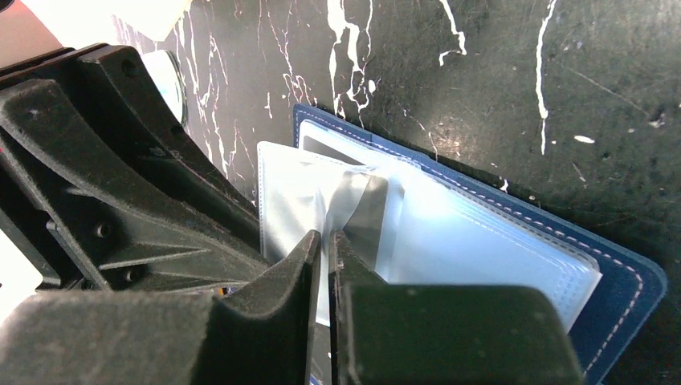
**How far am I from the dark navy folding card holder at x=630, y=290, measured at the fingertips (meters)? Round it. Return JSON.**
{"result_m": 0.10}

